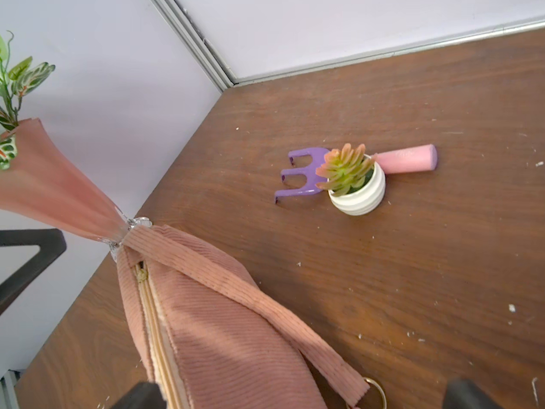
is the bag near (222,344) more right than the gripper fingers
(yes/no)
No.
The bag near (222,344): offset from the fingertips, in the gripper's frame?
Left 5.7 cm, down 9.2 cm, forward 9.9 cm.
